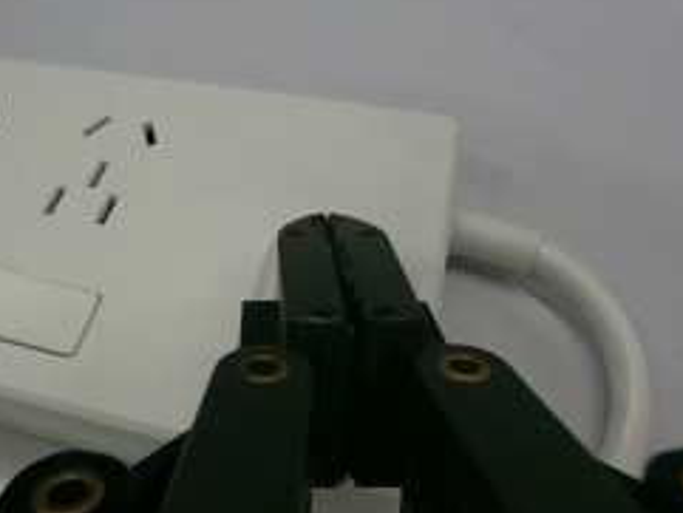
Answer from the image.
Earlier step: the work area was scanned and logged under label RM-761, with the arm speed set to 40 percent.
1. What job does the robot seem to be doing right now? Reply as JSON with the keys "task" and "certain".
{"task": "reaching toward or handling a white power strip", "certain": false}
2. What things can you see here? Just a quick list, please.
Black gripper, white power strip, white cord, pale grey surface
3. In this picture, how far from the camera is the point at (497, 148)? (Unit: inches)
6.7
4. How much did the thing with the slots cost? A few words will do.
Can't tell from the photo
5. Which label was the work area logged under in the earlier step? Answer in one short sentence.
The work area was logged under label RM-761.
